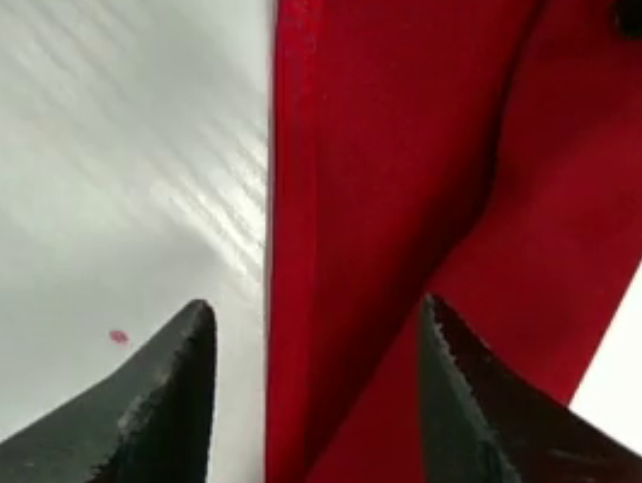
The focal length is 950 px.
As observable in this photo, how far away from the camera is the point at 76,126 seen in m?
0.164

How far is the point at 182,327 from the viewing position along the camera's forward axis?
0.134 metres

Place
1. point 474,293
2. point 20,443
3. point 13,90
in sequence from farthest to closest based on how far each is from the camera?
1. point 474,293
2. point 13,90
3. point 20,443

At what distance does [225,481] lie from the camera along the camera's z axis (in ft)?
0.615

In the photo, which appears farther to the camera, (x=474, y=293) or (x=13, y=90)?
(x=474, y=293)

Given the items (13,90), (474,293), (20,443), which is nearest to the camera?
(20,443)

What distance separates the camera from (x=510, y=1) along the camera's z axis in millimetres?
201

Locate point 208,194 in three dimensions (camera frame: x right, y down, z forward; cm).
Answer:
(-2.1, -0.9, 17.8)

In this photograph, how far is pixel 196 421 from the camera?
12.5 cm

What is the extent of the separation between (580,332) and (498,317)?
0.71 inches

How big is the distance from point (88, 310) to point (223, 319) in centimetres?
2.6

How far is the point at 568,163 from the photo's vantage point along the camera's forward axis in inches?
7.63

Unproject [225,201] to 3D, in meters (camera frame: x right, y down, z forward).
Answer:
(-0.018, -0.008, 0.179)

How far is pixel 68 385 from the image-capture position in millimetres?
170

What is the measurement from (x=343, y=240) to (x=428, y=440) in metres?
0.067

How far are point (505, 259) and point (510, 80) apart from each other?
40 millimetres

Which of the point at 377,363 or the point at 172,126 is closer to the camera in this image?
the point at 172,126

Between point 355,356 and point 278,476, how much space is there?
2.9cm

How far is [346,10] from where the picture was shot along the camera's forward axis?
0.185 m

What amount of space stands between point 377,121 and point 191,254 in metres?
0.046

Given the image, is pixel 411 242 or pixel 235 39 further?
pixel 411 242

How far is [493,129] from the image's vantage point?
204 millimetres

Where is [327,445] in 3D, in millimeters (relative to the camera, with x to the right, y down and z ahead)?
(1, 41, 191)
